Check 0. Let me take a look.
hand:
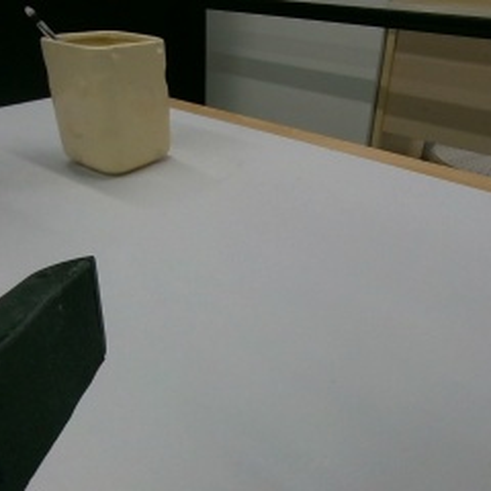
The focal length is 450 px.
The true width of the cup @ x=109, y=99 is 94 millimetres.
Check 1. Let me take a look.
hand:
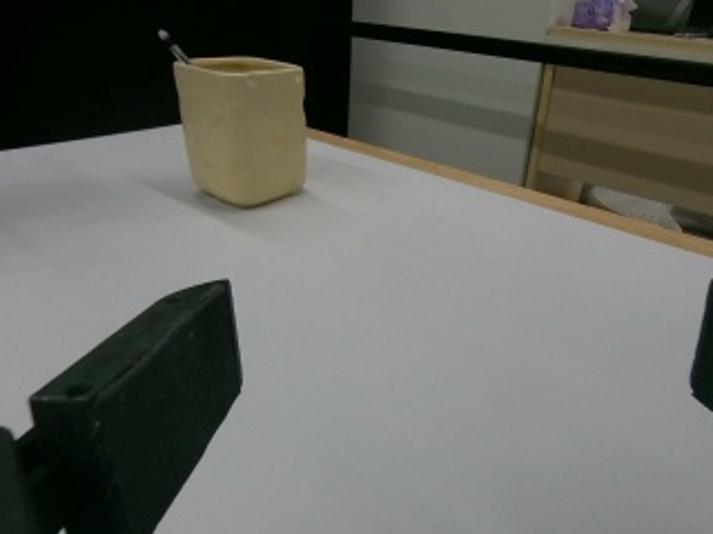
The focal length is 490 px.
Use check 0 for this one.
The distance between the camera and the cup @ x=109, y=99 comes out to 360 millimetres.
